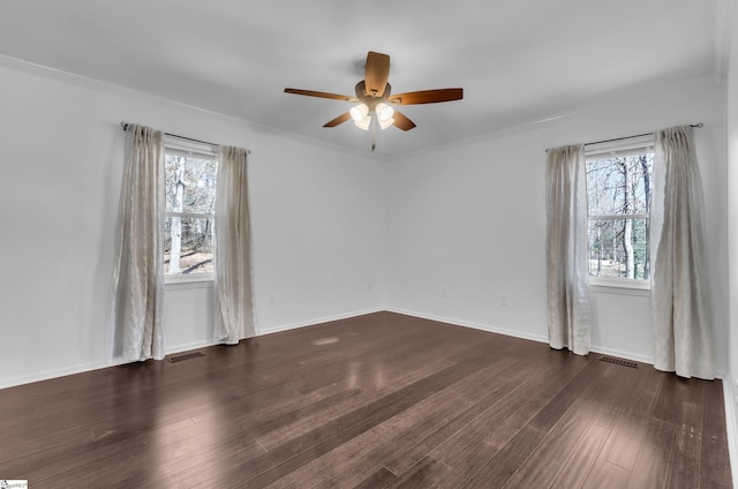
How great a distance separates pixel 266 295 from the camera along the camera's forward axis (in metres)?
4.28

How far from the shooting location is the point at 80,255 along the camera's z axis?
3027 millimetres

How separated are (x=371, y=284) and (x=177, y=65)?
3885mm

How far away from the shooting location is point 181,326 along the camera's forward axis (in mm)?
3621

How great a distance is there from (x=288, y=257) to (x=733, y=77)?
4304 mm

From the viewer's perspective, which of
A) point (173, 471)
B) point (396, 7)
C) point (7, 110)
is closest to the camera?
point (173, 471)

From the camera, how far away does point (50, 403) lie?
2422mm

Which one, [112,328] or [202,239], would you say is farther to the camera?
[202,239]

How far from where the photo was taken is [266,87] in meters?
3.16

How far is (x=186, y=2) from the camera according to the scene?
2070 millimetres

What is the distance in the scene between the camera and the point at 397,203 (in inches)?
223

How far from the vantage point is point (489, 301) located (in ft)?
14.6

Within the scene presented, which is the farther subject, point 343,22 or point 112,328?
point 112,328

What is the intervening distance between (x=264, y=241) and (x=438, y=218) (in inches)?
99.5

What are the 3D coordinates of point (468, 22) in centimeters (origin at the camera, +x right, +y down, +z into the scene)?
(66, -146, 222)

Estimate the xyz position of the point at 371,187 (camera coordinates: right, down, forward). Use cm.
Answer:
(5, -95, 561)

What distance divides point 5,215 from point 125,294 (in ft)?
3.47

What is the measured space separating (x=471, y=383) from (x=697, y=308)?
2.09m

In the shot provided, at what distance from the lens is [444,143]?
4.89 metres

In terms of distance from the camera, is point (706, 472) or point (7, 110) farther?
point (7, 110)

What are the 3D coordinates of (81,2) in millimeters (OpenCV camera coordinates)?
(-1773, -1489, 2074)

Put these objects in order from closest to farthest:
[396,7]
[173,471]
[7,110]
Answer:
[173,471]
[396,7]
[7,110]

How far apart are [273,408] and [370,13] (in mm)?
2696
